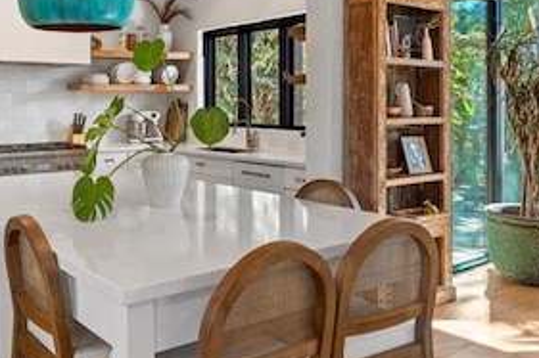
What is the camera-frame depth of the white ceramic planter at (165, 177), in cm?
230.3
